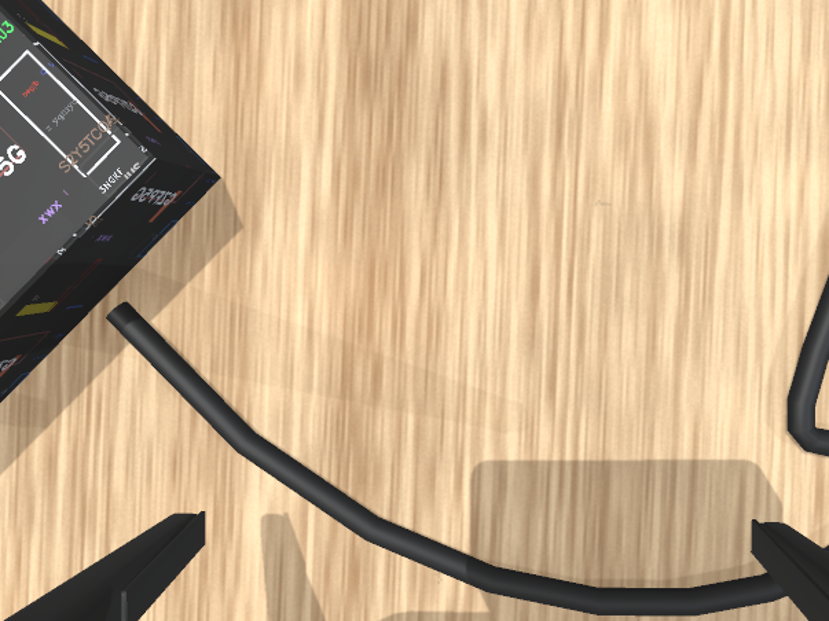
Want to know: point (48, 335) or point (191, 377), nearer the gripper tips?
point (191, 377)
